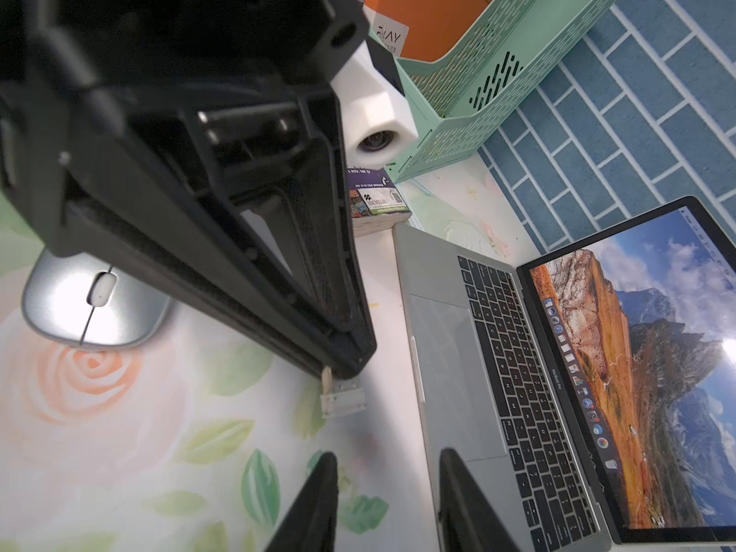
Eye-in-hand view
**Question:** Which way should I jog the tool to line it up with the silver-grey laptop at 557,381, left or right? Reply in plain English.
**Answer:** The side of the gripper that the silver-grey laptop at 557,381 is on is the right.

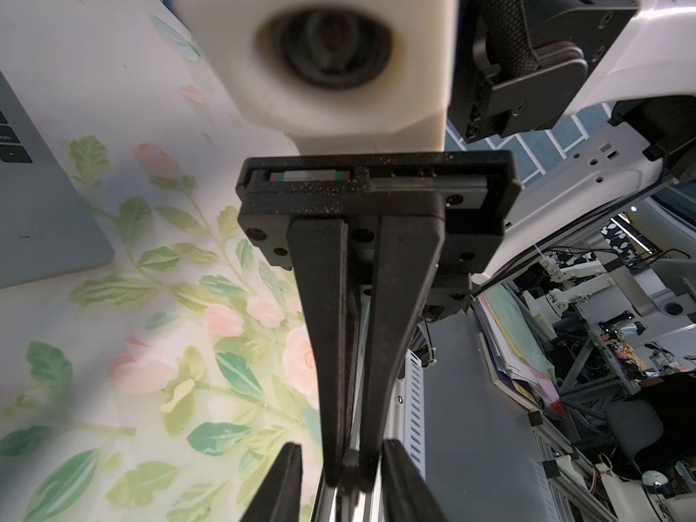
**Question:** Which way should I jog the tool to line it up with the silver-grey laptop at 0,203, left or right? Reply in plain English.
**Answer:** The side of the gripper that the silver-grey laptop at 0,203 is on is the left.

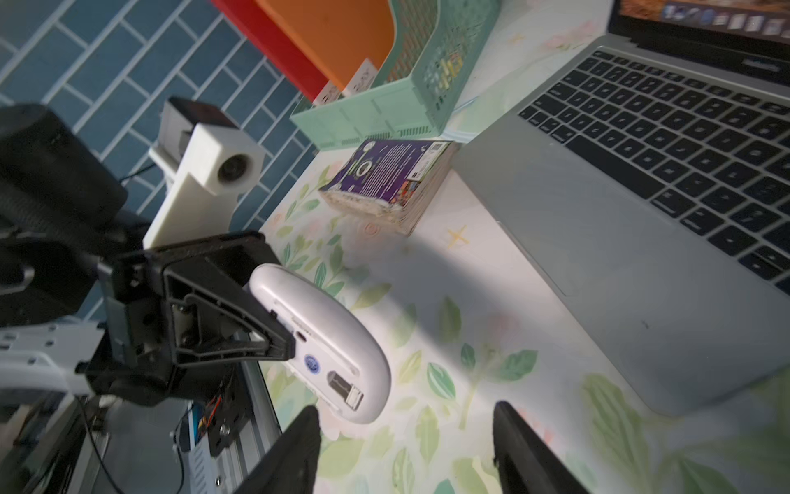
**Question:** Which way should I jog the tool to line it up with the small metal receiver at 354,399, left or right? Reply in plain English.
**Answer:** The side of the gripper that the small metal receiver at 354,399 is on is the left.

